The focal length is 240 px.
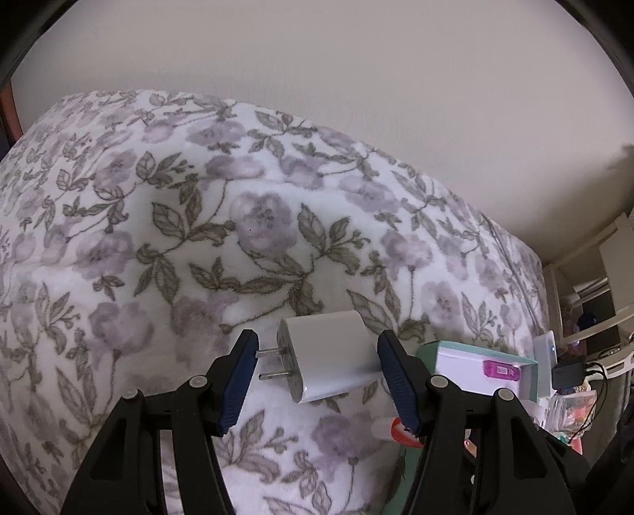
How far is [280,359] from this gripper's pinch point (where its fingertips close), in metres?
0.07

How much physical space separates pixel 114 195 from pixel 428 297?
1.178ft

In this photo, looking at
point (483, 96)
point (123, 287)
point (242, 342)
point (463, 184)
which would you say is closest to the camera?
point (242, 342)

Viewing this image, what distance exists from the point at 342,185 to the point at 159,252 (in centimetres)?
20.7

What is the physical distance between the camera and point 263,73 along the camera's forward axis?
260 mm

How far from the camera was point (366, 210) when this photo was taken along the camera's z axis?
0.26 m

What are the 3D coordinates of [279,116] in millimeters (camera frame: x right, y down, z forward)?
(-52, -223, 295)

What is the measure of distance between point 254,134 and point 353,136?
0.480 feet

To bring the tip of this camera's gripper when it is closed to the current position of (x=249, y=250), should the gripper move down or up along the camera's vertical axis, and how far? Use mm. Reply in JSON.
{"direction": "up", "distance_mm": 54}

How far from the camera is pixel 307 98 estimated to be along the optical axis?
0.938ft

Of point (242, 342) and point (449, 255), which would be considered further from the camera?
point (449, 255)

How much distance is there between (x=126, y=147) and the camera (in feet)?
0.70

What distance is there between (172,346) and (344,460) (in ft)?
0.55

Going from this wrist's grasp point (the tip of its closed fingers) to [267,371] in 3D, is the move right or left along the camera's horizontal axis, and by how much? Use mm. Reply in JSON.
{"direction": "left", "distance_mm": 37}

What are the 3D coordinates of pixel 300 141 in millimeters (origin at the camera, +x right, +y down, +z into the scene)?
(-20, -169, 283)

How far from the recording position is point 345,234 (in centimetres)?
24.2

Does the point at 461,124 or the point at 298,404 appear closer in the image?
the point at 298,404

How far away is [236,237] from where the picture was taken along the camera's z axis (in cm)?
20.9

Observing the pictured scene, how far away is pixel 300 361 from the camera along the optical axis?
10.3 cm

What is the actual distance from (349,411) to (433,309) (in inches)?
5.38

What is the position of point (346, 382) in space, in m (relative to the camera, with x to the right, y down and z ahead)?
(0.015, 0.051, 0.106)

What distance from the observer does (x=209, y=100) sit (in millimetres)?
282

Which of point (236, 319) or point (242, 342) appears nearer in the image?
point (242, 342)

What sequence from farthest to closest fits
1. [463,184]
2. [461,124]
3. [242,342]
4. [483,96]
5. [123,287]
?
[463,184], [461,124], [483,96], [123,287], [242,342]

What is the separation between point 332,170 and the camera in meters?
0.28

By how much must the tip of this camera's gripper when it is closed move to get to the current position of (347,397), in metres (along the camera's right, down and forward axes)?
(0.026, 0.068, 0.049)

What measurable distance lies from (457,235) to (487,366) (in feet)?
0.59
